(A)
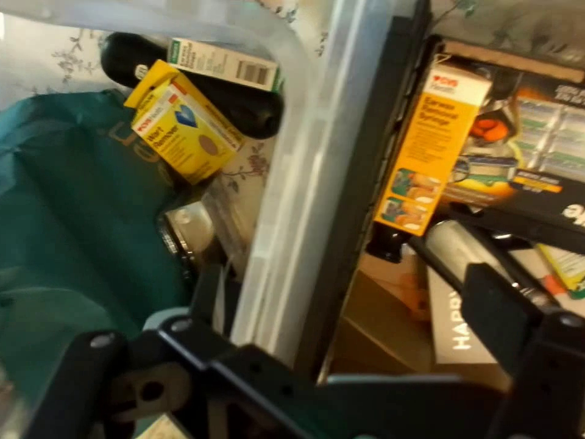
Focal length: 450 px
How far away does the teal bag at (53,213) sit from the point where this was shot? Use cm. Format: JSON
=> {"estimate_cm": 31.6}
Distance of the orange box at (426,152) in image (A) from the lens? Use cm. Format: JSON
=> {"estimate_cm": 35.7}
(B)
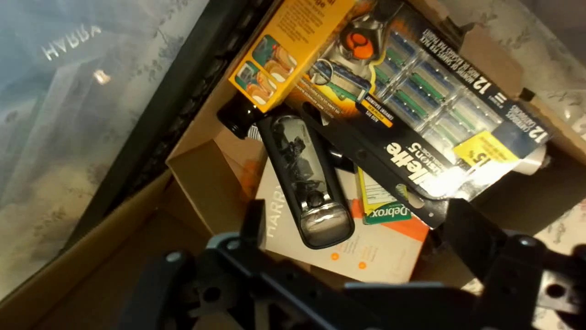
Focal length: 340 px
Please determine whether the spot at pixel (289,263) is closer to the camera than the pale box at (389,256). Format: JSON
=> {"estimate": true}
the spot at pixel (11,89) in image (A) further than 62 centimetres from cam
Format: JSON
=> {"estimate": false}
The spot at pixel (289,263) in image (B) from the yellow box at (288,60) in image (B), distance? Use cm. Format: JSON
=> {"estimate_cm": 20.4}
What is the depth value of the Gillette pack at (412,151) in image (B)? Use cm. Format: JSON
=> {"estimate_cm": 30.5}
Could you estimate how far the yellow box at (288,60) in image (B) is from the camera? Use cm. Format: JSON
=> {"estimate_cm": 26.7}
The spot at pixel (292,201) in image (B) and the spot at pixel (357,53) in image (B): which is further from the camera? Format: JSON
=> {"estimate": "spot at pixel (292,201) in image (B)"}
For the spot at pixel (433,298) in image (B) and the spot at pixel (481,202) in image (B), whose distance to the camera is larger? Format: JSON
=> {"estimate": "spot at pixel (481,202) in image (B)"}
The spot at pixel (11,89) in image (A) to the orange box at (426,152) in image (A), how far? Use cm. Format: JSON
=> {"estimate_cm": 45.3}
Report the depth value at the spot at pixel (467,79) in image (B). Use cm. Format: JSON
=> {"estimate_cm": 27.7}
